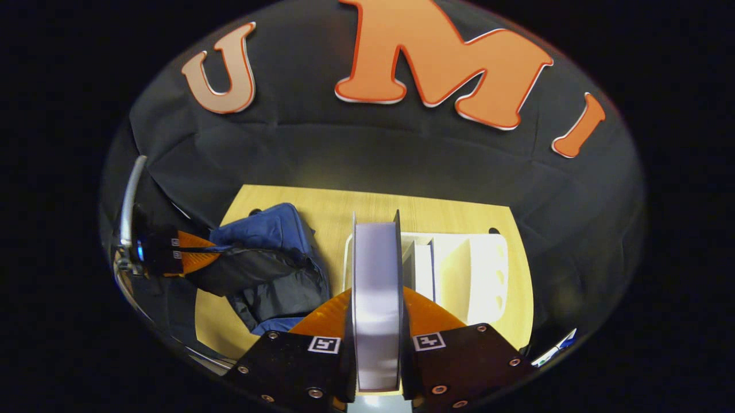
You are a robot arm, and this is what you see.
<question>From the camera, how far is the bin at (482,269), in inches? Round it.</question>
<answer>Depth: 12in.</answer>
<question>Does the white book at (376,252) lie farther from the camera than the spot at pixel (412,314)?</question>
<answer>Yep</answer>
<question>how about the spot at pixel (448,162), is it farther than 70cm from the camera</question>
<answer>Nope</answer>
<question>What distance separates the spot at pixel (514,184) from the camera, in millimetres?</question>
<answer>Maybe 440mm.</answer>
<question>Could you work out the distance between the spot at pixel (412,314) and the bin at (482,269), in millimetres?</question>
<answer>Roughly 305mm in a straight line.</answer>
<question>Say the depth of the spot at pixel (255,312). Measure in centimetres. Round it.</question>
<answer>Close to 33cm.</answer>
